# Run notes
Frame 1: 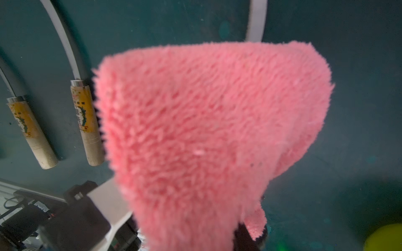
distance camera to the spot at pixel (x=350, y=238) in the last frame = 8 inches
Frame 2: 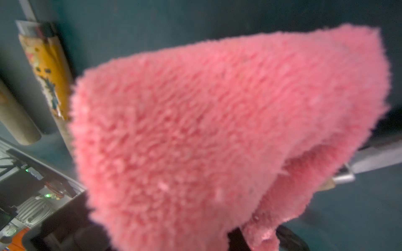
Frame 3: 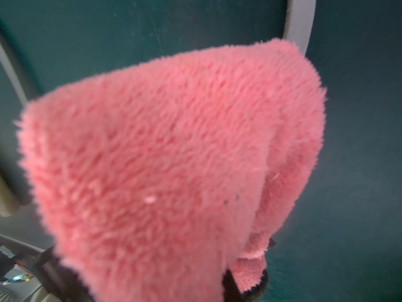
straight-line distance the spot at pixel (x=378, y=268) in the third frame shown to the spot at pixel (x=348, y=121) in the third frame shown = 6 inches
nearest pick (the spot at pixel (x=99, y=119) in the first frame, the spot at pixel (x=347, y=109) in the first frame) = The spot at pixel (x=347, y=109) in the first frame
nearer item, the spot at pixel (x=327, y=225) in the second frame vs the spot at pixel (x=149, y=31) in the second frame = The spot at pixel (x=149, y=31) in the second frame
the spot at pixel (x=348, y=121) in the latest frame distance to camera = 5 inches
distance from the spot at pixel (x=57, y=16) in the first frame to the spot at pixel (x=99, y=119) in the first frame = 5 inches
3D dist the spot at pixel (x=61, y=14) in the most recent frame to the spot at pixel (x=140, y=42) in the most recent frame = 3 inches
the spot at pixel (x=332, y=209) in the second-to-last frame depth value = 4 inches
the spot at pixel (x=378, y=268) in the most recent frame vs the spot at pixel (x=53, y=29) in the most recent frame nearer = The spot at pixel (x=53, y=29) in the most recent frame
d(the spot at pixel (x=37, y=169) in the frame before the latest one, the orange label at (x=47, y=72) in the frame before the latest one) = 15 inches
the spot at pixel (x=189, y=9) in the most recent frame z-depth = 5 inches
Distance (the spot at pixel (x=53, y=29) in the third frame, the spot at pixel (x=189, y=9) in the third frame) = 5 inches
